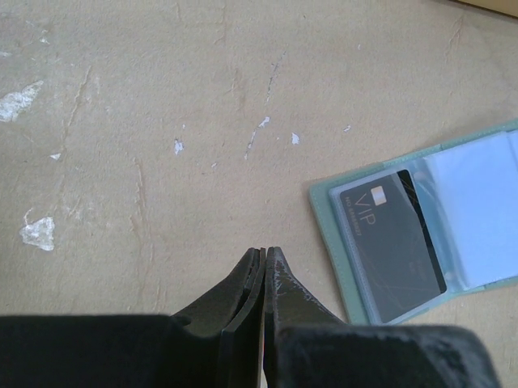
Input: How long would the thin dark credit card be if I held it up to a ruler? Use millimeters.
Output: about 86 millimetres
